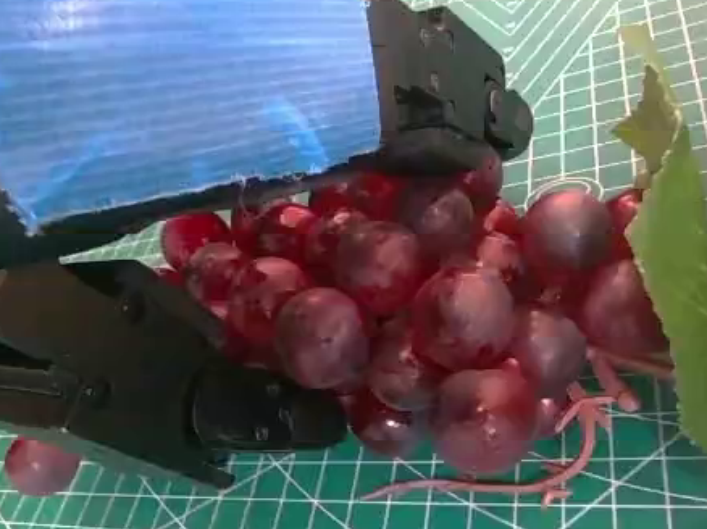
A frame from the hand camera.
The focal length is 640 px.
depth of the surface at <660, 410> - 126 millimeters.
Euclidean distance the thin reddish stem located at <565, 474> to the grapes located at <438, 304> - 56 millimeters.
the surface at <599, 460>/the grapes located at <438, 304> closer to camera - The grapes located at <438, 304>.
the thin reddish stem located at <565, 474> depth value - 126 millimeters.
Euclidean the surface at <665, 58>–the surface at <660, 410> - 124 millimeters.
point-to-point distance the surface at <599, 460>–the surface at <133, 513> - 123 millimeters.
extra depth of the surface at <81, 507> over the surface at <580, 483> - 58 millimeters.
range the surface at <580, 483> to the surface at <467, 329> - 53 millimeters.
